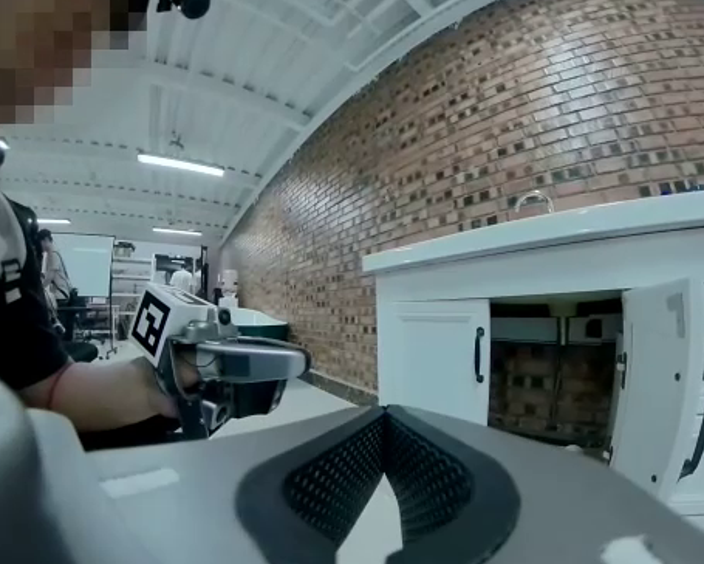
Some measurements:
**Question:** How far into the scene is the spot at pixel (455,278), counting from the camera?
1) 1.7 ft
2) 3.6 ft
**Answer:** 1

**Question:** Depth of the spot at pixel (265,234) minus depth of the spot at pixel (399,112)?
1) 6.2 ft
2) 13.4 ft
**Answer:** 1

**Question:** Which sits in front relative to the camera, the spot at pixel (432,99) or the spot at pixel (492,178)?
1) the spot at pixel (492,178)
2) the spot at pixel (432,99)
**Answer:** 1

